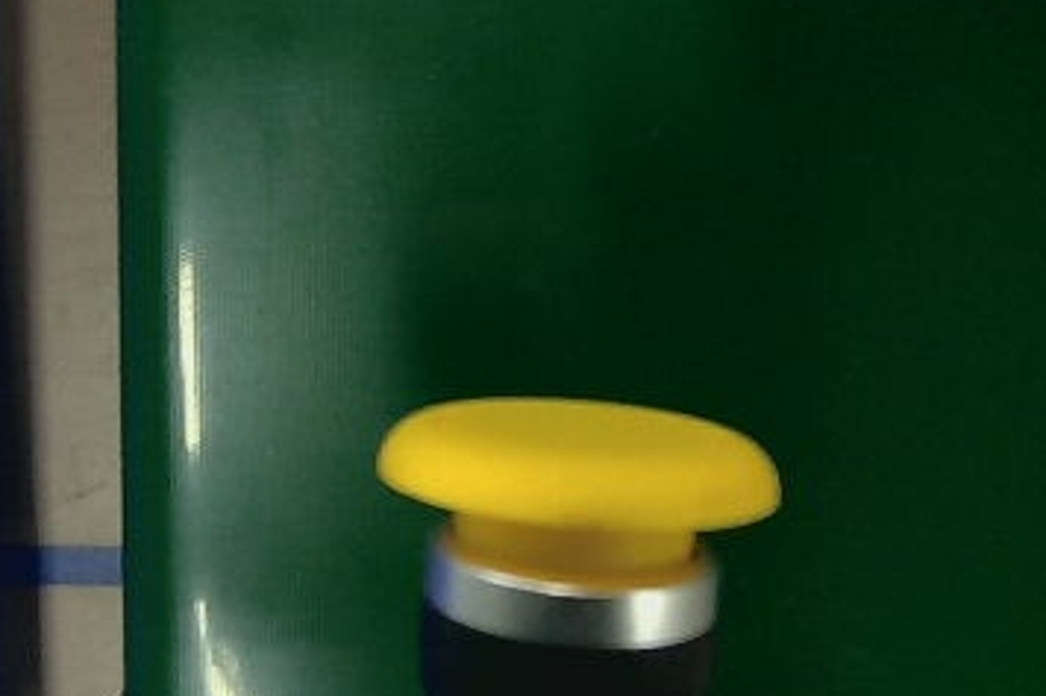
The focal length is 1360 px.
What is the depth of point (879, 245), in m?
0.225
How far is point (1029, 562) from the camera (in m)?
0.233
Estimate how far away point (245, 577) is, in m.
0.229
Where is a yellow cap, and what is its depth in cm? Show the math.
Location: (568, 491)
Opposite edges: (379, 462), (763, 517)
Size in the image = sqrt((763 - 379)^2 + (517 - 462)^2) = 388 px
Actual size ≈ 4.0 cm
Depth = focal length * actual size / size in the image = 1360 * 4.0 / 388 = 14.0 cm
